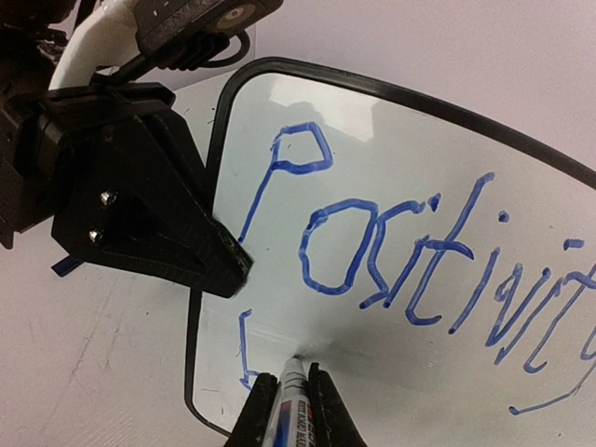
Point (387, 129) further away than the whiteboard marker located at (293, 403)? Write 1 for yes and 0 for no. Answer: 1
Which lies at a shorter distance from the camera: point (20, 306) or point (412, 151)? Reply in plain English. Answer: point (412, 151)
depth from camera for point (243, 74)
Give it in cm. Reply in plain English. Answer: About 11.0cm from the camera.
